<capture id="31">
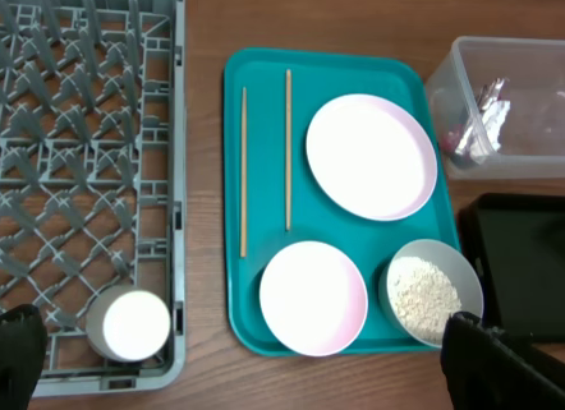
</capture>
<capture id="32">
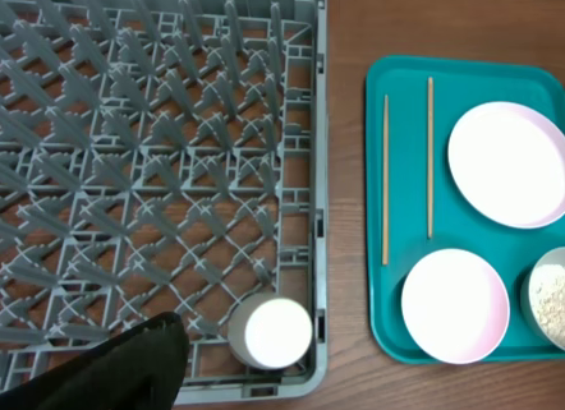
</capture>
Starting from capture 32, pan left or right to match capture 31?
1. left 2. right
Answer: 2
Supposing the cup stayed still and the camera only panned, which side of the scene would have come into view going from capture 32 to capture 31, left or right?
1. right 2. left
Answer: 1
